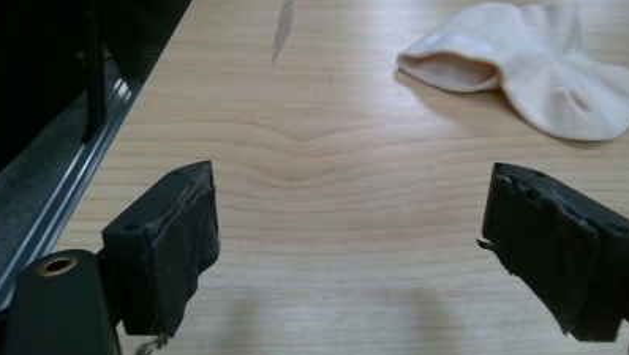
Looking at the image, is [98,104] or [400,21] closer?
[400,21]

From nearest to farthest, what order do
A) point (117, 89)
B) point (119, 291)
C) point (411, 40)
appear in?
point (119, 291), point (411, 40), point (117, 89)

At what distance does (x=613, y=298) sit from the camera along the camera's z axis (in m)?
0.065

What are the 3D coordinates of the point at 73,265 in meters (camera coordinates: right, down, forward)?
(-0.043, 0.016, 0.062)

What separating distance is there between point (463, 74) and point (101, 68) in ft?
3.496

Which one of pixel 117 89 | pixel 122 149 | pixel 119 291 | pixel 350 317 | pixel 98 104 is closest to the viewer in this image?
pixel 119 291

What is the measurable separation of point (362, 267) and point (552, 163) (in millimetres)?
104

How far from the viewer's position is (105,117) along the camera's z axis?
100.8 cm

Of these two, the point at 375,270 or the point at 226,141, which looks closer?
the point at 375,270

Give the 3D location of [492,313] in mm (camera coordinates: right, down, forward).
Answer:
(59, 45, 112)

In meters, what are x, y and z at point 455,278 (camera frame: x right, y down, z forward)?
(0.050, 0.035, 0.120)

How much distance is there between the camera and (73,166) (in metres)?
0.901

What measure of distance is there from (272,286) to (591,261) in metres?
0.089

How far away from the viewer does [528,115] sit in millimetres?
171

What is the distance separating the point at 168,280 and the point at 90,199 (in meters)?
0.096

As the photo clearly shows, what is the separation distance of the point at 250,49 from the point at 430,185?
0.139 metres

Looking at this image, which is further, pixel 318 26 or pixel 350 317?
pixel 318 26

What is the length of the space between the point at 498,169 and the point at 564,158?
0.309ft

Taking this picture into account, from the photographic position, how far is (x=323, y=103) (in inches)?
7.10

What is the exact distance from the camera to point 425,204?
0.140 metres

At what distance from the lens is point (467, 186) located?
0.477ft

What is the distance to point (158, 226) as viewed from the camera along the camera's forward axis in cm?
6.6

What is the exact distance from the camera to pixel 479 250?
0.416 feet
